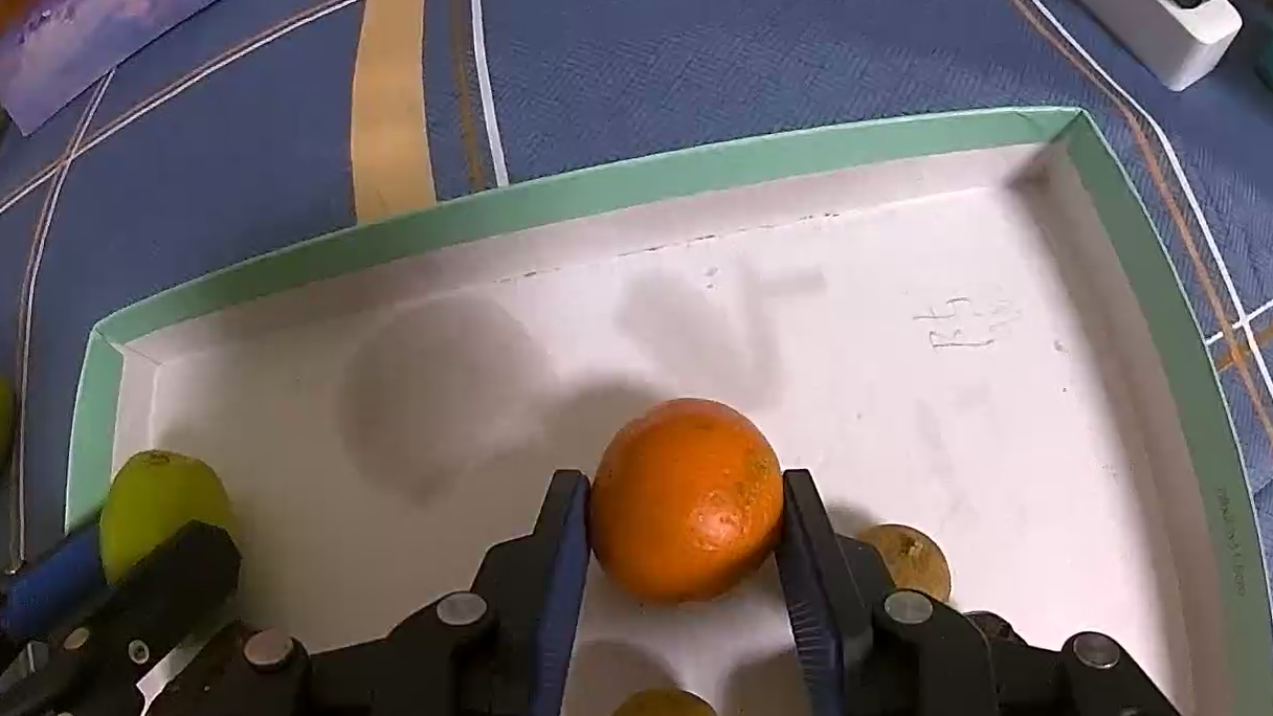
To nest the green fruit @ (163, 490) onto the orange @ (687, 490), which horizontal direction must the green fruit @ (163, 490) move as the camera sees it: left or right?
Right
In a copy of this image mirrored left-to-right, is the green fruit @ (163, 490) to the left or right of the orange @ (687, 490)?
Right
